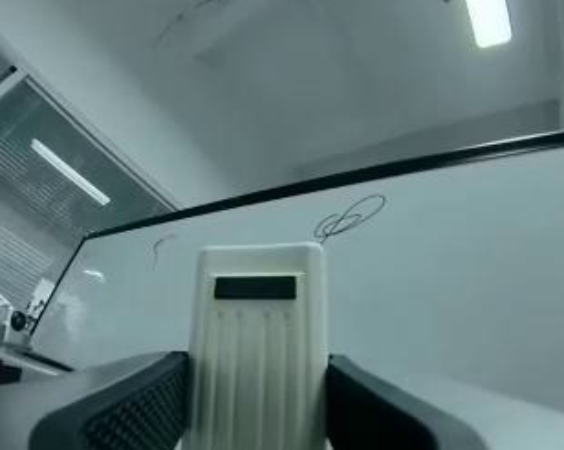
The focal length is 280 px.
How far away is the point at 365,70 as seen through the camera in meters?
1.998

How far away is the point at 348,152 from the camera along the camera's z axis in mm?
2712

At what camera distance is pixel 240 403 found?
8.8cm

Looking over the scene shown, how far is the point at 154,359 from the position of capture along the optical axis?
80mm

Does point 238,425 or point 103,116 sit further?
point 103,116

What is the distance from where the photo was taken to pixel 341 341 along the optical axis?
0.215m

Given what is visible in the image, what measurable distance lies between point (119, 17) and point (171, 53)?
47.4 centimetres

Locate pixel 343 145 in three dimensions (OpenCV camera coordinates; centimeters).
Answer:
(60.3, -77.5, 262.2)

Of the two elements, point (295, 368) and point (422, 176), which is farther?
point (422, 176)

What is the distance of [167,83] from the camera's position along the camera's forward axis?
182.1cm

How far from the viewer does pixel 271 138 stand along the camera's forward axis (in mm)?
2729

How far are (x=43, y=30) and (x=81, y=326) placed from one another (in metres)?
1.852

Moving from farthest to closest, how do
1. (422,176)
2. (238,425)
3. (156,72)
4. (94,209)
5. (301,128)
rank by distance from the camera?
(301,128)
(156,72)
(94,209)
(422,176)
(238,425)

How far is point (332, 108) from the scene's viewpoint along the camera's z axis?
2334 mm

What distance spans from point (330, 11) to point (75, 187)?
2021mm

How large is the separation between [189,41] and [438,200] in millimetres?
2463

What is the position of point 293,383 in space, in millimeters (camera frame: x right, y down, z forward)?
(5, 57, 91)

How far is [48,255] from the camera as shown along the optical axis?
1.120 m

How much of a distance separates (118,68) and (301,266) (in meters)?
2.075

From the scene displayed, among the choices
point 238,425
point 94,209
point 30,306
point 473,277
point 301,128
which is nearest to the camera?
point 238,425

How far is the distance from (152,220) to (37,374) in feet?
1.401

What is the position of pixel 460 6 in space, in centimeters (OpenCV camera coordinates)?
(125.0, -148.9, 143.2)

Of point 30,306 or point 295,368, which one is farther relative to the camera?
point 30,306
